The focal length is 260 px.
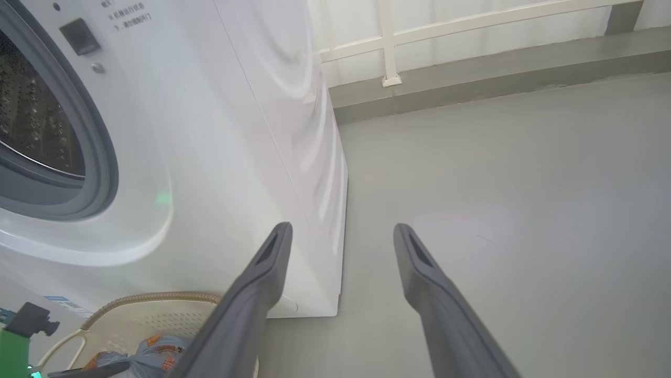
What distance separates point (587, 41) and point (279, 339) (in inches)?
48.44

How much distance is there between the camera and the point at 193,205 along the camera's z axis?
25.5 centimetres

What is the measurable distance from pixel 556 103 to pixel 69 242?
1119 millimetres

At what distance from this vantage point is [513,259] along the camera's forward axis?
16.97 inches

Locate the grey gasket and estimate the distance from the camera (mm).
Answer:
(102, 157), 245 mm

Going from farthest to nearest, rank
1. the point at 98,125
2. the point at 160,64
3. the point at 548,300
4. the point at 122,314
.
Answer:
the point at 122,314, the point at 548,300, the point at 98,125, the point at 160,64

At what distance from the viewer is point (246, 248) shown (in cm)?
30.0

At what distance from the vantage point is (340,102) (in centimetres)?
89.9

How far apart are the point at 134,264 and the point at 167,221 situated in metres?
0.134

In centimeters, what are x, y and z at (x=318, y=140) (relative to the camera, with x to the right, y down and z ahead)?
(-2.6, -7.7, 42.2)

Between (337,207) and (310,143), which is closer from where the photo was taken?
(310,143)

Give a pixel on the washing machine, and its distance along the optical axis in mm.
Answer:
(235, 131), 197 mm

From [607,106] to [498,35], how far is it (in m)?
0.388

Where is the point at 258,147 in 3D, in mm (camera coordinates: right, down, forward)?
(-66, -35, 223)

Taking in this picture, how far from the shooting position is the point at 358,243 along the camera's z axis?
1.771 ft

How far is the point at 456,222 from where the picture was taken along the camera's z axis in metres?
0.514

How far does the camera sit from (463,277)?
43.3 centimetres

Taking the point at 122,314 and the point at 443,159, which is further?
the point at 443,159

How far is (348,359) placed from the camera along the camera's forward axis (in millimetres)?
391
